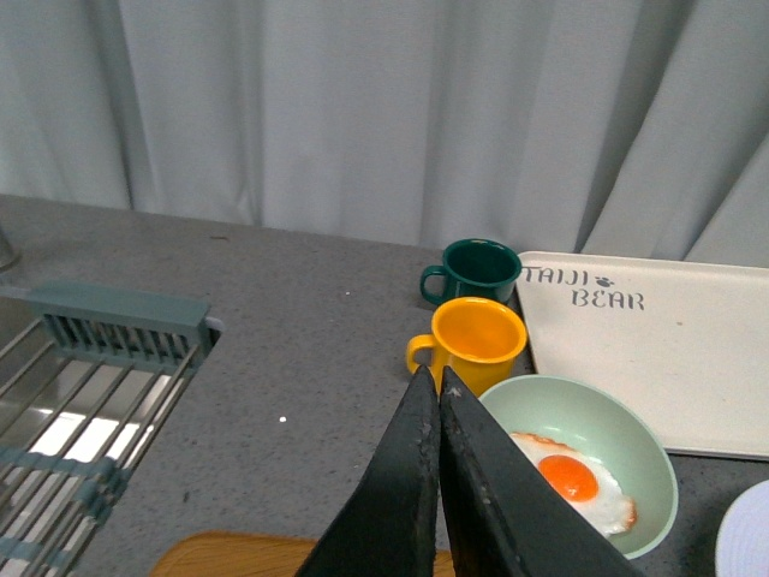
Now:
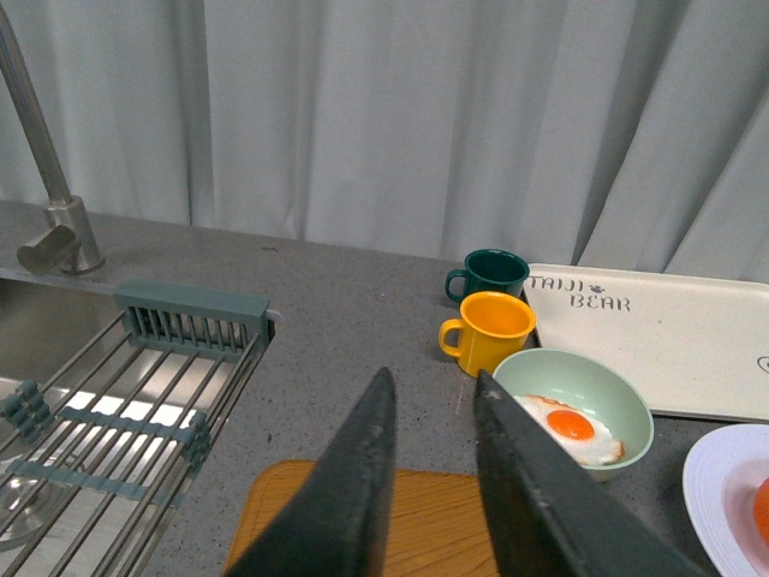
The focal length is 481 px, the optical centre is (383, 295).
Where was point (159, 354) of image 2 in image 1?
[88, 366]
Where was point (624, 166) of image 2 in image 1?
[641, 134]
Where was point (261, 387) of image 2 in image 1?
[185, 424]
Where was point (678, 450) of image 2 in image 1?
[704, 502]
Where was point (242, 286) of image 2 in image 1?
[180, 286]
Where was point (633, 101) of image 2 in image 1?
[656, 50]
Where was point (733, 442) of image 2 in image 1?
out of view
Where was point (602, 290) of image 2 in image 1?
[611, 283]
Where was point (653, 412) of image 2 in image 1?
[671, 454]
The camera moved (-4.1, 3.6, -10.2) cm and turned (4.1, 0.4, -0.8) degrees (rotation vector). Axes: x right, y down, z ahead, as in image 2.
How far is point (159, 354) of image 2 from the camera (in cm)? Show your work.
Match in image 1: (88, 366)
Lens distortion: small
Without the rotation = (88, 366) rotated by (-4.1, -0.4, 0.8) degrees = (78, 398)
Disparity in x = 78 - 159 = -81 px
Pixels from centre = 78 - 383 = -305 px
Depth = (focal length * move right - pixels from centre * move ahead) / disparity = (481 * (-4.1) - (-305) * (-10.2)) / (-81) = (-1972.1 - 3111) / (-81) = -5083.1 / (-81) = 62.8 cm
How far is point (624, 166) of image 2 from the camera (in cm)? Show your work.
Match in image 1: (641, 134)
Lens distortion: small
Without the rotation = (641, 134) rotated by (-4.1, -0.4, 0.8) degrees = (633, 175)
Disparity in x = 633 - 624 = 9 px, too small to triangulate
Estimated depth: about 58.7 cm
